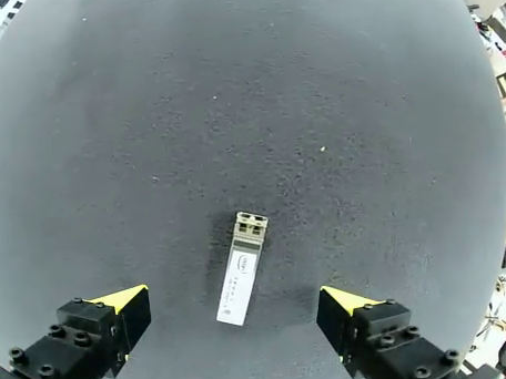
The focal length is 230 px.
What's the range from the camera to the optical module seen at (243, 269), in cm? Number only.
10.5
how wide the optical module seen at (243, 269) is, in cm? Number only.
1.4
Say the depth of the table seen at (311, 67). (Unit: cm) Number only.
11.0
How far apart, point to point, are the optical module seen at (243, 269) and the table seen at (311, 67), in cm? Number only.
11.5
